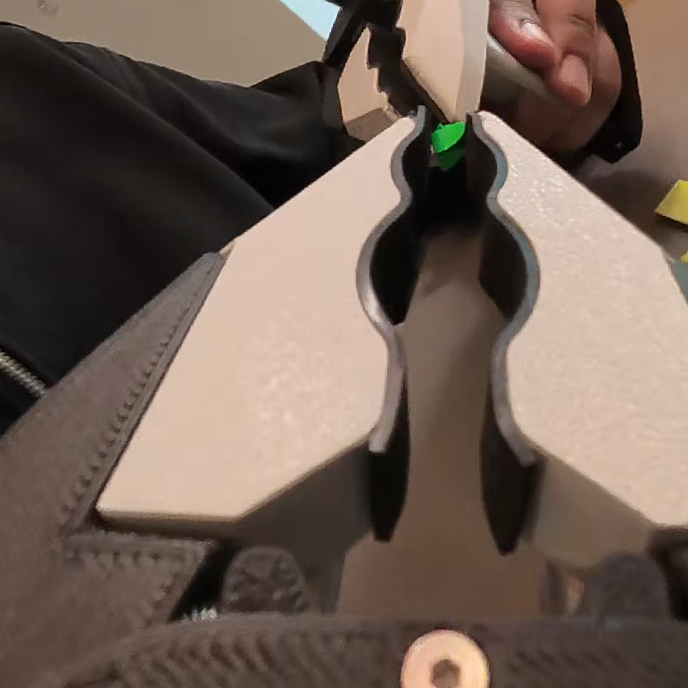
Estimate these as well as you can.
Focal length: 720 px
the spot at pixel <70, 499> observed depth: 7.5 centimetres
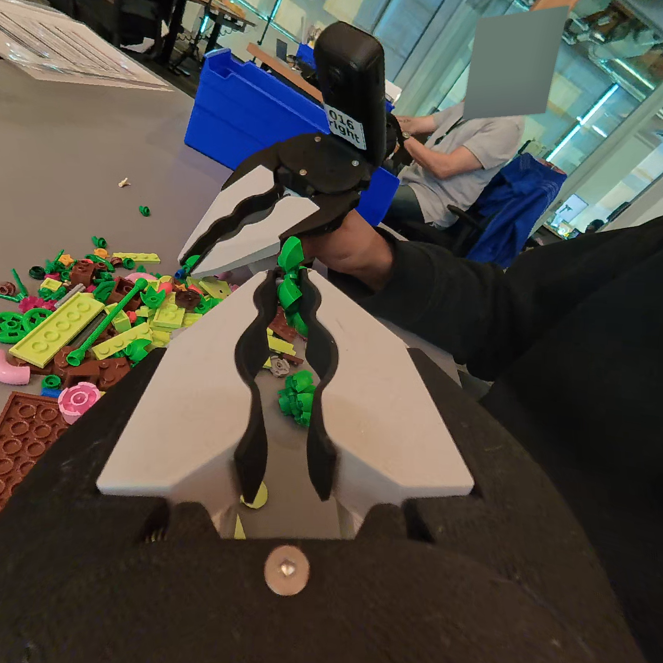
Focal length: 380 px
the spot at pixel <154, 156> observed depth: 38.8 centimetres
